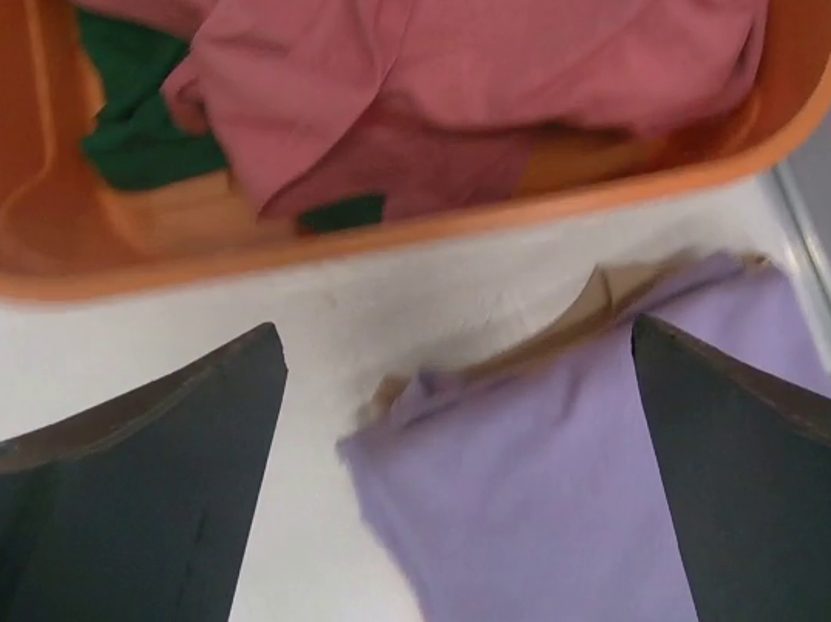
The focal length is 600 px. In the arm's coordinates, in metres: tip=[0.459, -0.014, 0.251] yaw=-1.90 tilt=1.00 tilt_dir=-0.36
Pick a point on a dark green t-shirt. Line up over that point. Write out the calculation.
Dark green t-shirt: pixel (138, 113)
Where the gripper would land: (444, 331)
Gap right in the picture ≈ -0.171 m
Gap up in the picture ≈ 0.119 m
Picture right, in the arm's axes = (cos(yaw), sin(yaw)) = (cos(-1.90), sin(-1.90)) = (-0.323, -0.946)
Picture up, in the arm's axes = (-sin(yaw), cos(yaw)) = (0.946, -0.323)
Move = gap right × picture right + gap up × picture up = -0.171 × (-0.323, -0.946) + 0.119 × (0.946, -0.323) = (0.168, 0.123) m
Target = tip + move = (0.459, -0.014) + (0.168, 0.123) = (0.627, 0.109) m
Length of the move = √(0.168² + 0.123²) = 0.208 m
Already lined up (within 0.02 m)? 0.208 ≥ 0.02, so no
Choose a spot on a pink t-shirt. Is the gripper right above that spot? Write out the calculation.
Pink t-shirt: pixel (478, 20)
Where the gripper would land: (444, 331)
Gap right in the picture ≈ 0.013 m
Gap up in the picture ≈ 0.141 m
Picture right, in the arm's axes = (cos(yaw), sin(yaw)) = (cos(-1.90), sin(-1.90)) = (-0.323, -0.946)
Picture up, in the arm's axes = (-sin(yaw), cos(yaw)) = (0.946, -0.323)
Move = gap right × picture right + gap up × picture up = 0.013 × (-0.323, -0.946) + 0.141 × (0.946, -0.323) = (0.129, -0.058) m
Target = tip + move = (0.459, -0.014) + (0.129, -0.058) = (0.588, -0.072) m
Length of the move = √(0.129² + (-0.058)²) = 0.141 m
Lined up (within 0.02 m)? 0.141 ≥ 0.02, so no
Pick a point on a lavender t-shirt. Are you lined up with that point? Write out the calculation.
Lavender t-shirt: pixel (586, 499)
Where the gripper would land: (444, 331)
Gap right in the picture ≈ 0.073 m
Gap up in the picture ≈ -0.088 m
Picture right, in the arm's axes = (cos(yaw), sin(yaw)) = (cos(-1.90), sin(-1.90)) = (-0.323, -0.946)
Picture up, in the arm's axes = (-sin(yaw), cos(yaw)) = (0.946, -0.323)
Move = gap right × picture right + gap up × picture up = 0.073 × (-0.323, -0.946) + (-0.088) × (0.946, -0.323) = (-0.107, -0.041) m
Target = tip + move = (0.459, -0.014) + (-0.107, -0.041) = (0.352, -0.055) m
Length of the move = √((-0.107)² + (-0.041)²) = 0.115 m
Lined up (within 0.02 m)? 0.115 ≥ 0.02, so no
